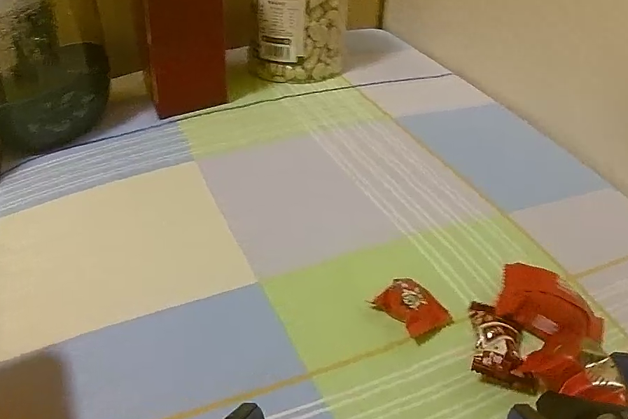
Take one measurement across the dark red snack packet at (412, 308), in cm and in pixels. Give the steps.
Real span ~ 3.5 cm
Opposite edges: (387, 288), (438, 328)
Apparent span = sqrt((438 - 387)**2 + (328 - 288)**2) = 65 px
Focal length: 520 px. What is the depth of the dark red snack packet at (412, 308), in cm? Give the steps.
Distance = focal length * real span / apparent span = 520 * 3.5 / 65 = 28.0 cm
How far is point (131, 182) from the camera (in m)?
0.356
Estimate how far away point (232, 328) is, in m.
0.270
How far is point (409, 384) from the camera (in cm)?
25.6
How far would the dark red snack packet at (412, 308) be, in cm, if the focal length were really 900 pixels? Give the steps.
Distance = focal length * real span / apparent span = 900 * 3.5 / 65 = 48.5 cm
